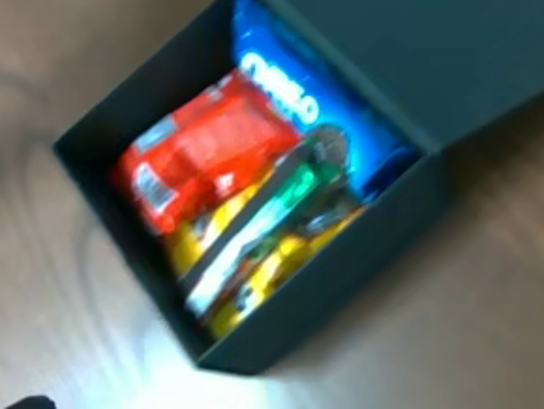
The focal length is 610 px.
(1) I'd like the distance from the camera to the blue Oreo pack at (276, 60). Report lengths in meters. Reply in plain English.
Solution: The camera sees the blue Oreo pack at (276, 60) at a depth of 0.401 m.
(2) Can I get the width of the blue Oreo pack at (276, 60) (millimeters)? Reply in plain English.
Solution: The breadth of the blue Oreo pack at (276, 60) is about 39 mm.
